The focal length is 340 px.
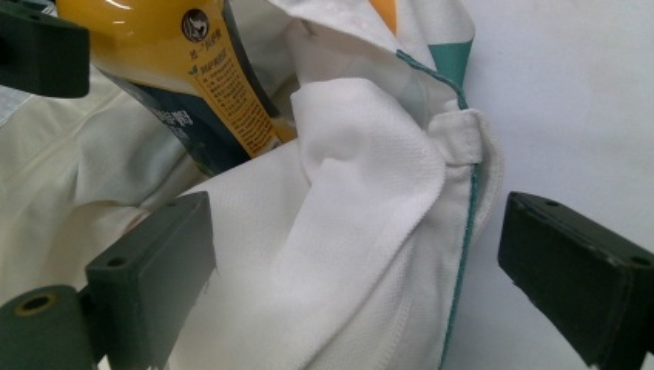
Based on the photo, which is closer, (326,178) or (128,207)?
(326,178)

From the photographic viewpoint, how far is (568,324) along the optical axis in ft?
0.236

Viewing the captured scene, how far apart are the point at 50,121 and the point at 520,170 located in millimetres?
284

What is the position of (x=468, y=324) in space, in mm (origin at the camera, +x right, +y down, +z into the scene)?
(64, 64, 151)

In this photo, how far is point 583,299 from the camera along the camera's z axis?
0.220 ft

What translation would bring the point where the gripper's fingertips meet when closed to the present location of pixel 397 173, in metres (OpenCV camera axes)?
(0.019, -0.011, 0.021)

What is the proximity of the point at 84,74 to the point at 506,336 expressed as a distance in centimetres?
18.9

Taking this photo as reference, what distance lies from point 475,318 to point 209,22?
0.545 ft

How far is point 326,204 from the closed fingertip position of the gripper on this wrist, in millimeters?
34

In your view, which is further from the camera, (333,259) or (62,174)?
(62,174)

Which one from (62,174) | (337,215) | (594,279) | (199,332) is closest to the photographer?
(594,279)

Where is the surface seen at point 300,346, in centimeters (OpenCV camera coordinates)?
(-0.8, 4.7, 9.7)

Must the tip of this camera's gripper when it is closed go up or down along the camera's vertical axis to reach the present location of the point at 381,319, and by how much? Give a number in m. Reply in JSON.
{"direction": "down", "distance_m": 0.034}

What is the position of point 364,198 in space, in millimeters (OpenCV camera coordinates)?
(16, 6, 137)

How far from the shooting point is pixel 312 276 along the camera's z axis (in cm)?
12.7

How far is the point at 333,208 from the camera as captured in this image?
142 millimetres

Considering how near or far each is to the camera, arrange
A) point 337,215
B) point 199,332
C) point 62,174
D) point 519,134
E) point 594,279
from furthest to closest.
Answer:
point 519,134
point 62,174
point 337,215
point 199,332
point 594,279

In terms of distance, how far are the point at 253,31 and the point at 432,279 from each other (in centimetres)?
17.7

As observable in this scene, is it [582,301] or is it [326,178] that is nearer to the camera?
[582,301]

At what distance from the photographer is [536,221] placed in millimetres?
79

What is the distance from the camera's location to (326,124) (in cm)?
15.1

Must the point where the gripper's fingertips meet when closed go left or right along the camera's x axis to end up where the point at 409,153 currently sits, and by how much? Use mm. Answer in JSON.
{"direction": "right", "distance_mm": 24}

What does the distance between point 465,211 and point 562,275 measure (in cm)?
6.6

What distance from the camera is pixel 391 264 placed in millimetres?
110

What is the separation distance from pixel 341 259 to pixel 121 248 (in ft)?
0.246

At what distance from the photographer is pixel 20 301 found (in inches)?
2.20

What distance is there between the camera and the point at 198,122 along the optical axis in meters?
0.148
